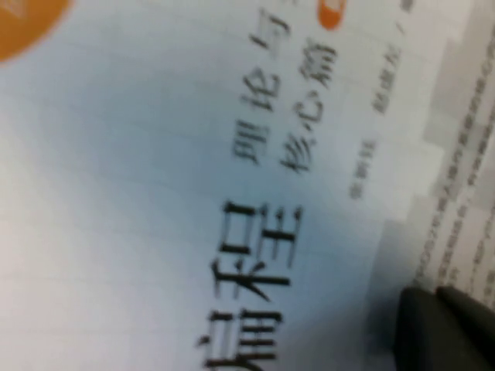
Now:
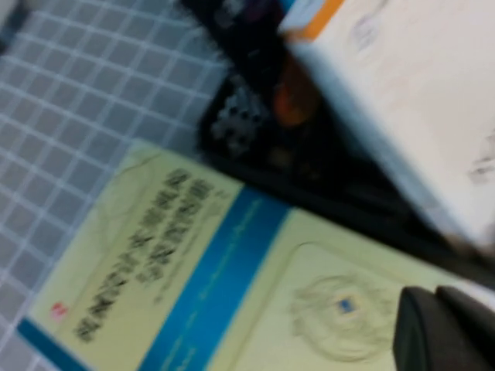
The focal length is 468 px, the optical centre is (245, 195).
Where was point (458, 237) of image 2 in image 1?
out of view
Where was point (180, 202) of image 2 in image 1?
out of view
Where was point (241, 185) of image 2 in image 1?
out of view
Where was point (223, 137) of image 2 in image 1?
out of view
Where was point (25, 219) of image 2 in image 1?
out of view
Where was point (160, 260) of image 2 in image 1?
out of view
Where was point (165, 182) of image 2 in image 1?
out of view
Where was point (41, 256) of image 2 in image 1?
out of view
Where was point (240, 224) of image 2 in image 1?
out of view
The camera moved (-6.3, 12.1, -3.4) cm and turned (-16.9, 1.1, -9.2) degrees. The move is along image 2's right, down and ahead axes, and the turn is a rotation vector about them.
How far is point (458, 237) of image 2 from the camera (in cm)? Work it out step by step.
Same point in image 1: out of view, so can't triangulate
Depth: about 28.0 cm
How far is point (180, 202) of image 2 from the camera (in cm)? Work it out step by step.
Same point in image 1: out of view, so can't triangulate
Depth: about 36.3 cm
